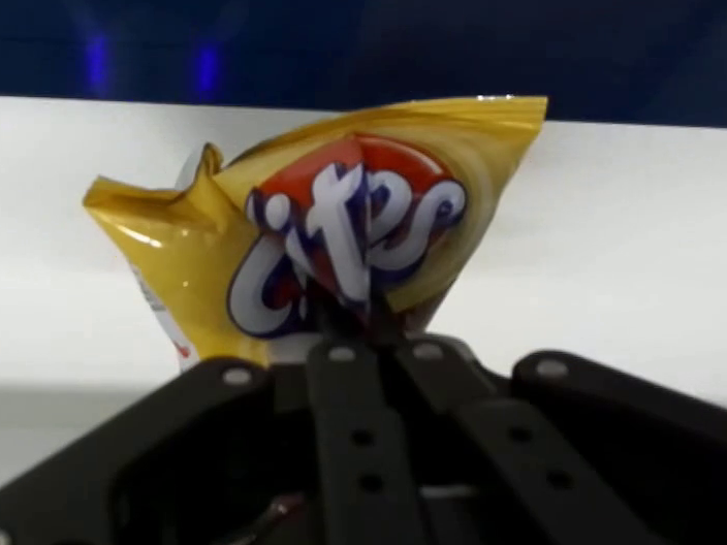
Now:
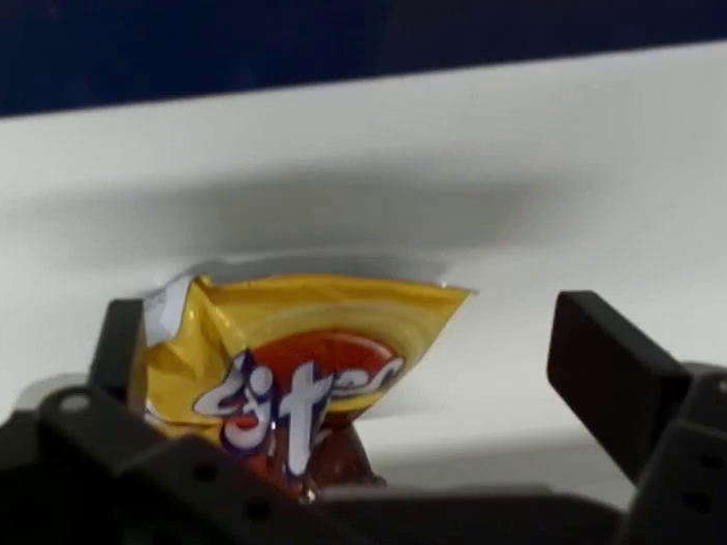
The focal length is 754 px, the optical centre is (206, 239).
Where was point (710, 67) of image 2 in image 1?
[607, 137]
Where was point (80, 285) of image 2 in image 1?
[69, 226]
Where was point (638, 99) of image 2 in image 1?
[547, 152]
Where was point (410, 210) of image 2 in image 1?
hidden
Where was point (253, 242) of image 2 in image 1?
hidden
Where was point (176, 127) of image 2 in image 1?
[172, 120]
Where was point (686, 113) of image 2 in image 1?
[584, 167]
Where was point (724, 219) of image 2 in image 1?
[606, 250]
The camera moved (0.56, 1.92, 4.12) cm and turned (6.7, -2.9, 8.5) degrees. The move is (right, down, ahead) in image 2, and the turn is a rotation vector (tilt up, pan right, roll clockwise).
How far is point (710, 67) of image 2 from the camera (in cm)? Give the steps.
Same point in image 1: (607, 137)
Lens distortion: small
Corrected for the turn = (607, 137) rotated by (-6.7, 2.9, -8.5) degrees = (638, 162)
Disparity in y = 162 − 67 = 95 px
Pixels from centre = 162 − 239 = -77 px
Depth = (focal length × move down − pixels from centre × move ahead) / disparity = (754 × 1.92 − (-77) × 4.12) / 95 = (1447.68 − (-317.24)) / 95 = 1764.92 / 95 = 18.6 cm
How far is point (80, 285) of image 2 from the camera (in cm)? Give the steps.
Same point in image 1: (69, 226)
Lens distortion: small
Corrected for the turn = (69, 226) rotated by (-6.7, 2.9, -8.5) degrees = (113, 331)
Disparity in y = 331 − 285 = 46 px
Pixels from centre = 331 − 239 = 92 px
Depth = (focal length × move down − pixels from centre × move ahead) / disparity = (754 × 1.92 − 92 × 4.12) / 46 = (1447.68 − 379.04) / 46 = 1068.64 / 46 = 23.2 cm
